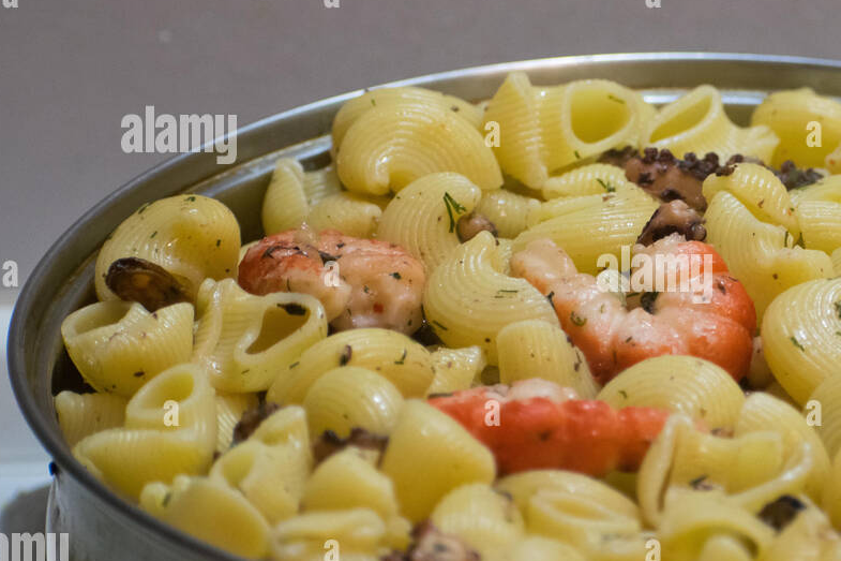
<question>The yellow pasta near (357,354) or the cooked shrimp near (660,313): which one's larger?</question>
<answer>the cooked shrimp</answer>
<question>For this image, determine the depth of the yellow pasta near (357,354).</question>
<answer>around 0.398 m</answer>
